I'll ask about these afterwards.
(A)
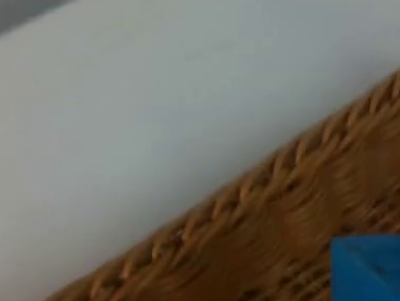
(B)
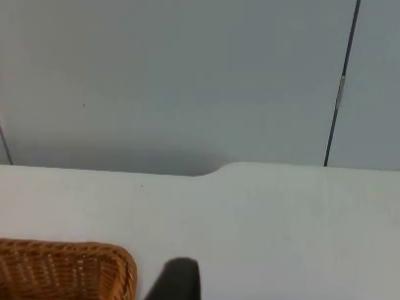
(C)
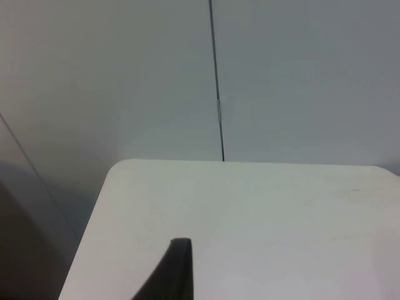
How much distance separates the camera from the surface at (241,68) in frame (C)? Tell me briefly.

Roughly 0.55 m from the viewpoint.

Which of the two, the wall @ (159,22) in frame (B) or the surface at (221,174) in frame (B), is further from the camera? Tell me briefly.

The surface at (221,174) in frame (B), by depth.

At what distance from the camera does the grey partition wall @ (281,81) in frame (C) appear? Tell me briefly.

About 0.56 m from the camera.

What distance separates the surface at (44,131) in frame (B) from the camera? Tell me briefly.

Depth: 0.76 m.

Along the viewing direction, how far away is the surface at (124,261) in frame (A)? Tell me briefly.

0.24 m from the camera.

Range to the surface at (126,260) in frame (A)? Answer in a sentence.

The depth is 0.24 m.

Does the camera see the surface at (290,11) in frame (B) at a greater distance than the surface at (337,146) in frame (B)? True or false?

False

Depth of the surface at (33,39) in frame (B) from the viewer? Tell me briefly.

Depth: 0.65 m.

